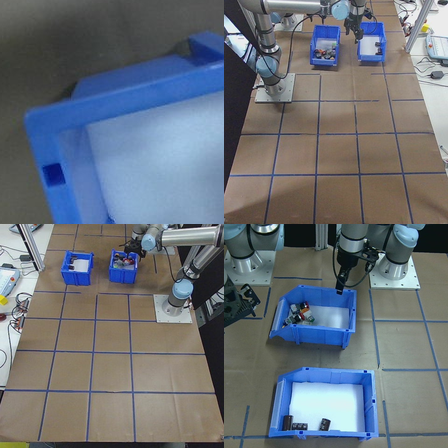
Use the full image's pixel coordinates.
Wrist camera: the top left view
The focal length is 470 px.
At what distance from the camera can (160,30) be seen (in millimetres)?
331

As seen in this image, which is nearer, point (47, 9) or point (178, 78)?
point (178, 78)

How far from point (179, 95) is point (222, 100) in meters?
0.135

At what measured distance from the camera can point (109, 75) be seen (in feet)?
1.056

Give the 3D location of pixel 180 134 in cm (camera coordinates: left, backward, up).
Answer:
(-5.0, -34.4, -1.7)

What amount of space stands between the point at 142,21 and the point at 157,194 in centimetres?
12.8

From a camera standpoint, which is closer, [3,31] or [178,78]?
[178,78]

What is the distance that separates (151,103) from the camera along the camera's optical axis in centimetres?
21.3

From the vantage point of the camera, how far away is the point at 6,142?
1.150ft

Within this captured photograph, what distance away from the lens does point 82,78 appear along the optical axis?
0.339 metres

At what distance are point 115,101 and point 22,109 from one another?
148 mm

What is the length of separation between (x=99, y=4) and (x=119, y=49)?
3.4 centimetres

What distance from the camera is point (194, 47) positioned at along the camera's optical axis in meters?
0.321

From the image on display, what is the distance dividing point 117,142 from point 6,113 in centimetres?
8.4

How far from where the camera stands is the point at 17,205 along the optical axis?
361 mm

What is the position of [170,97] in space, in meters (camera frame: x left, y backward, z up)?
(-0.026, -0.212, 0.007)

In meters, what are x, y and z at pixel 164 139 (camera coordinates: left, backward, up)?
(-0.038, -0.344, -0.020)

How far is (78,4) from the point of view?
1.076 ft

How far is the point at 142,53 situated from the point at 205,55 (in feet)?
0.167

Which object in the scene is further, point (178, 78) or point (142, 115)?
point (142, 115)

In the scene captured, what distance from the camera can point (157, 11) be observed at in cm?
32.9
